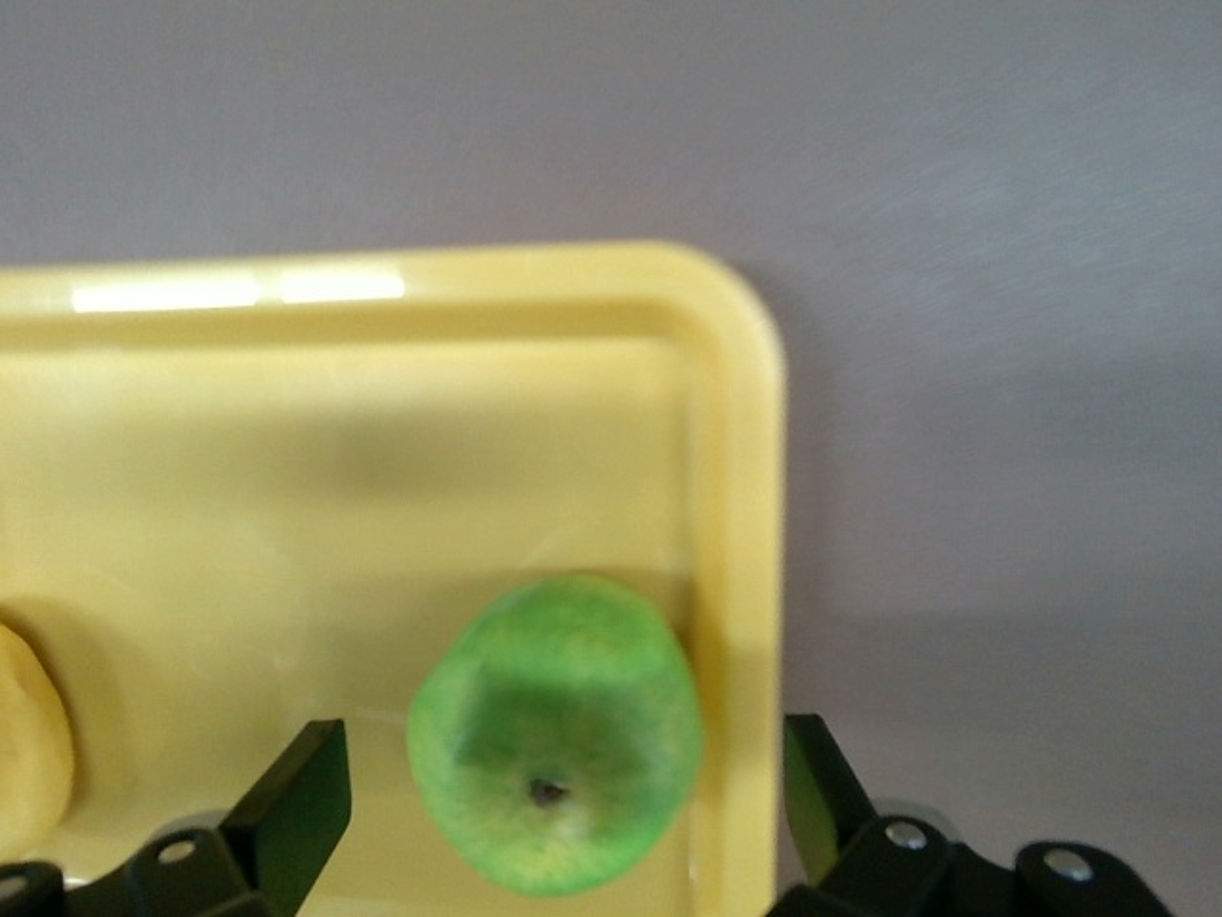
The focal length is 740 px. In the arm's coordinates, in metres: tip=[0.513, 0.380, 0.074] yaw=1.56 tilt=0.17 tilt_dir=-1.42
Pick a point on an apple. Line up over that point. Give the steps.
Apple: at (558, 734)
Spot straight below the gripper: (570, 722)
Gap right in the image ≈ -0.003 m
Gap up in the image ≈ -0.002 m
Image right, in the arm's axes = (cos(yaw), sin(yaw)) = (cos(1.56), sin(1.56)) = (0.011, 1.000)
Image up, in the arm's axes = (-sin(yaw), cos(yaw)) = (-1.000, 0.011)
Move = gap right * image right + gap up * image up = -0.003 * (0.011, 1.000) + (-0.002) * (-1.000, 0.011) = (0.002, -0.003) m
Target = tip + move = (0.513, 0.380) + (0.002, -0.003) = (0.515, 0.377) m
Distance to move = sqrt(0.002^2 + (-0.003)^2) = 0.004 m
Lined up before moving (within 0.02 m)? 0.004 < 0.02, so yes
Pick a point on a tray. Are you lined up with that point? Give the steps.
Tray: at (281, 467)
Spot straight below the gripper: (570, 722)
Gap right in the image ≈ -0.112 m
Gap up in the image ≈ 0.048 m
Image right, in the arm's axes = (cos(yaw), sin(yaw)) = (cos(1.56), sin(1.56)) = (0.011, 1.000)
Image up, in the arm's axes = (-sin(yaw), cos(yaw)) = (-1.000, 0.011)
Move = gap right * image right + gap up * image up = -0.112 * (0.011, 1.000) + 0.048 * (-1.000, 0.011) = (-0.049, -0.111) m
Target = tip + move = (0.513, 0.380) + (-0.049, -0.111) = (0.464, 0.269) m
Distance to move = sqrt((-0.049)^2 + (-0.111)^2) = 0.121 m
Lined up (within 0.02 m)? 0.121 >= 0.02, so no
